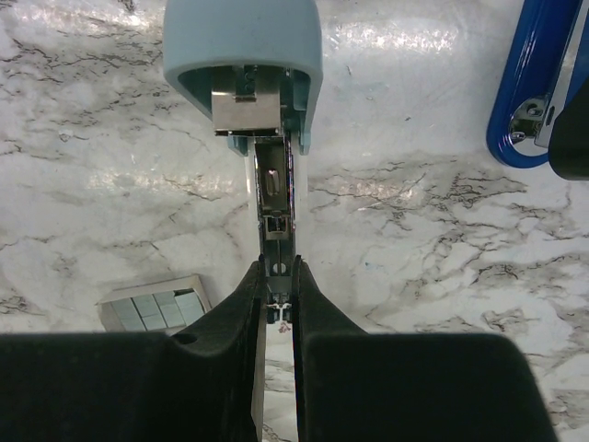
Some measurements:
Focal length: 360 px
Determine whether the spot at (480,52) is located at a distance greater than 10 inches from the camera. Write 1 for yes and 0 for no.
0
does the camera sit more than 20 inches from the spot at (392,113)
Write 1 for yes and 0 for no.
0
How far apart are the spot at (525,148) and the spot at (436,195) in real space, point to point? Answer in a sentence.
I get 1.9 inches.
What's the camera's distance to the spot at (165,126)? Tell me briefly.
Around 6.8 inches.
